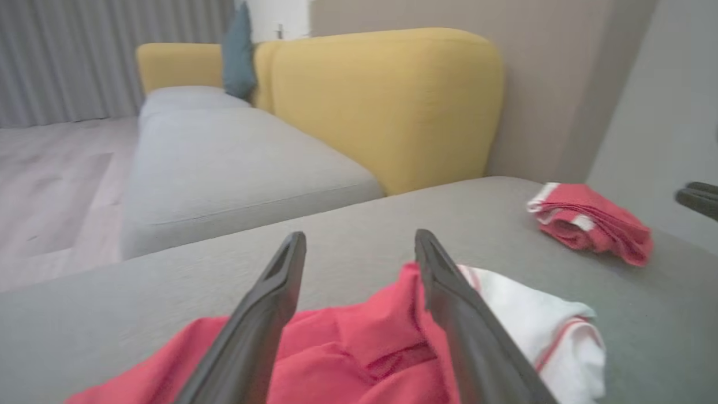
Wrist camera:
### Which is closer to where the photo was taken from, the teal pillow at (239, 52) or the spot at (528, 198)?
The spot at (528, 198)

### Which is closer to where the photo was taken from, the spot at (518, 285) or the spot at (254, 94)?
The spot at (518, 285)

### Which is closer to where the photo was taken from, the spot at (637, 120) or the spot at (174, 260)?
The spot at (174, 260)

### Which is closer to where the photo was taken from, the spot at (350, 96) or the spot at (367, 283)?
The spot at (367, 283)

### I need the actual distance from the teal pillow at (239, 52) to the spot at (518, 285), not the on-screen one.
182.8 cm

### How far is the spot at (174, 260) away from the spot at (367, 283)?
24.0 cm

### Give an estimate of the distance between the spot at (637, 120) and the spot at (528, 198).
50.1 cm

